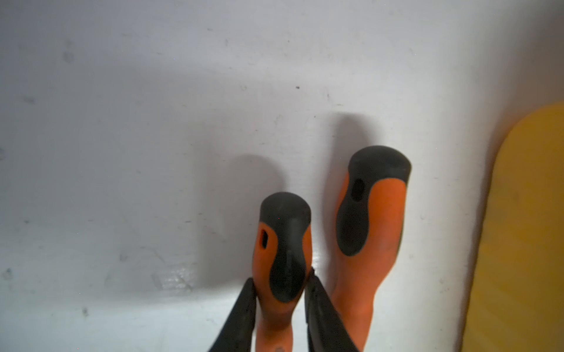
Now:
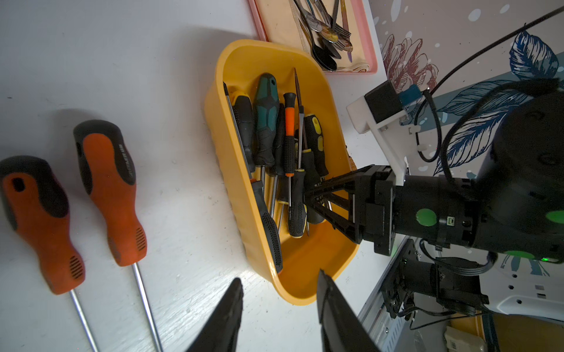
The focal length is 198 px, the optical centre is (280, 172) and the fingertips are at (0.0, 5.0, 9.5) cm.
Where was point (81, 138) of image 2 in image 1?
[372, 177]
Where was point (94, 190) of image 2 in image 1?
[355, 256]
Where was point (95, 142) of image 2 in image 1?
[389, 191]
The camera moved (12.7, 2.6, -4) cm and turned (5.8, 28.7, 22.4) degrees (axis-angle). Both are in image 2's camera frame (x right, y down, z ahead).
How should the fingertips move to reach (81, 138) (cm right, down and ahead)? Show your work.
Match in image 1: (372, 177)
Lens distortion: small
Corrected for the turn = (372, 177) rotated by (-5.8, -28.7, -22.4) degrees = (268, 182)
Shift in x = 268 - 81 = 187 px
Pixels from centre = 268 - 280 = -12 px
Depth = (focal length * move right - pixels from centre * move ahead) / shift = (198 * 12.7 - (-12) * (-4)) / 187 = (2514.6 - 48) / 187 = 2466.6 / 187 = 13.2 cm
Right of the camera ~ -13.3 cm
Down from the camera ~ -2.1 cm
From the fingertips = (right, down, depth) - fingertips = (-13.3, -2.1, 13.2) - (0.0, 5.0, 9.5) = (-13.3, -7.1, 3.7) cm
Would closing now pinch that exact spot? no
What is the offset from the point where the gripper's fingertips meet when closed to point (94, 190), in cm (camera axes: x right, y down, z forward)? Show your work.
Match in image 1: (355, 256)
Lens distortion: small
Corrected for the turn = (355, 256) rotated by (-5.8, -28.7, -22.4) degrees = (284, 256)
Shift in x = 284 - 94 = 190 px
Pixels from centre = 284 - 280 = 4 px
Depth = (focal length * move right - pixels from centre * move ahead) / shift = (198 * 12.7 - 4 * (-4)) / 190 = (2514.6 - (-16)) / 190 = 2530.6 / 190 = 13.3 cm
Right of the camera = (x - centre x) * depth / focal length = (94 - 280) * 13.3 / 198 = -12.5 cm
Down from the camera = (y - centre y) * depth / focal length = (190 - 172) * 13.3 / 198 = 1.2 cm
From the fingertips = (right, down, depth) - fingertips = (-12.5, 1.2, 13.3) - (0.0, 5.0, 9.5) = (-12.5, -3.8, 3.8) cm
Would closing now pinch that exact spot? no
